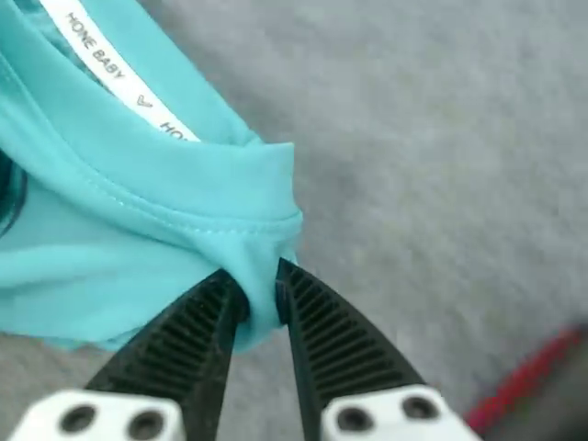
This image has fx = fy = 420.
<question>Guess how far point (386, 240) is from the lens. Tell me briefly.</question>
<answer>0.18 m or so.</answer>
<question>Quick check: how far is point (568, 57) from point (306, 127)? Tell me briefly.</question>
<answer>0.11 m</answer>
<question>What is the distance between the camera and point (455, 356)? Tell me briefly.</question>
<answer>Depth: 0.20 m.</answer>
<question>Depth of point (306, 127) from the viewer? Tell me briefly.</question>
<answer>Somewhere near 0.17 m.</answer>
<question>Next, the distance between point (532, 32) and point (386, 240). Tell me briefly.</question>
<answer>Somewhere around 0.10 m.</answer>
<question>please estimate depth for point (568, 57)
Tell me briefly.</question>
<answer>That's 0.17 m.</answer>
<question>Checking: how far is point (537, 397) from my camera right now? Tell me briefly.</question>
<answer>The camera is 0.17 m from point (537, 397).</answer>
